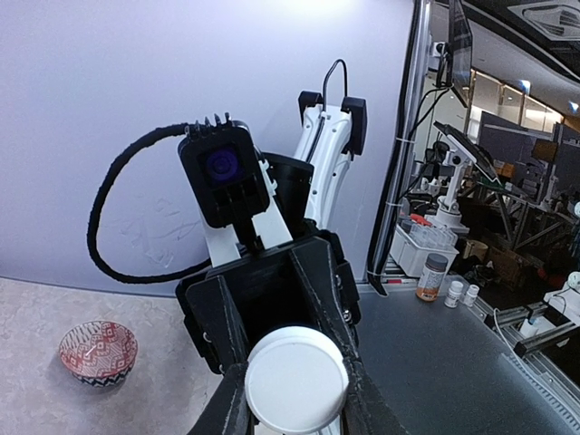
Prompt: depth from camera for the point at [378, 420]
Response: Approximately 6.1 centimetres.

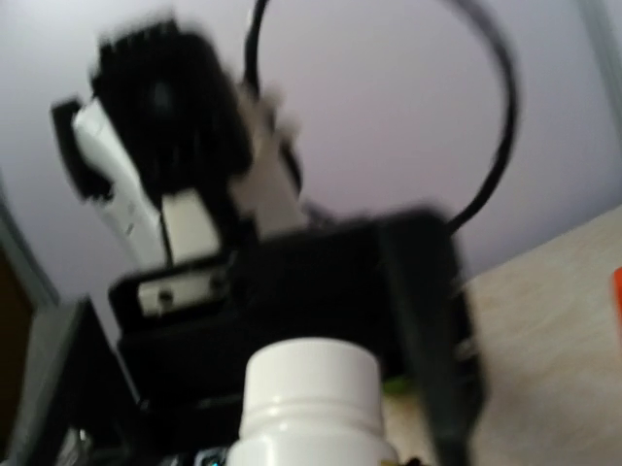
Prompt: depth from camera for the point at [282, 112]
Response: Approximately 73.0 centimetres.

